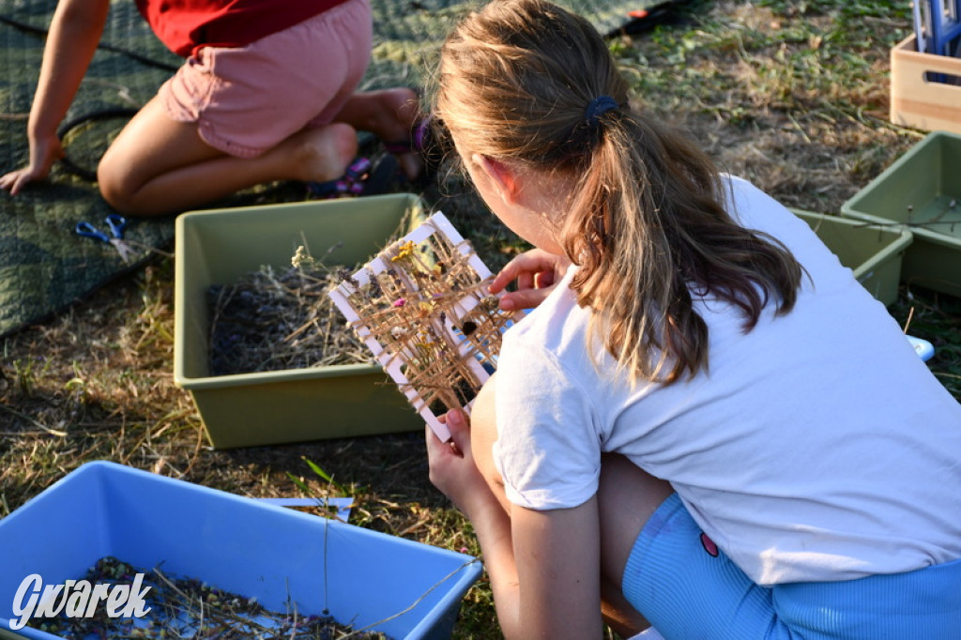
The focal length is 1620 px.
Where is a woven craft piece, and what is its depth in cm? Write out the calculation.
Location: (428, 318)
Edges: (404, 236), (449, 437)
Size in the image = √((449 - 404)² + (437 - 236)²) = 206 px
True size ≈ 24.2 cm
Distance = focal length × true size / size in the image = 1620 × 24.2 / 206 = 190.3 cm
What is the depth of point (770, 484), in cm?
154.7
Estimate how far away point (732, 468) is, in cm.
155.4
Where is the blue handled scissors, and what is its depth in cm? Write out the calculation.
Location: (113, 237)
Edges: (78, 222), (134, 251)
Size in the image = √((134 - 78)² + (251 - 222)²) = 63 px
True size ≈ 9.5 cm
Distance = focal length × true size / size in the image = 1620 × 9.5 / 63 = 244.3 cm
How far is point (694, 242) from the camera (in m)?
1.573
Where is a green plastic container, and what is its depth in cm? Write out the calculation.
Location: (285, 388)
Edges: (280, 205), (285, 442)
Size in the image = √((285 - 280)² + (442 - 205)²) = 237 px
True size ≈ 30.3 cm
Distance = focal length × true size / size in the image = 1620 × 30.3 / 237 = 207.1 cm
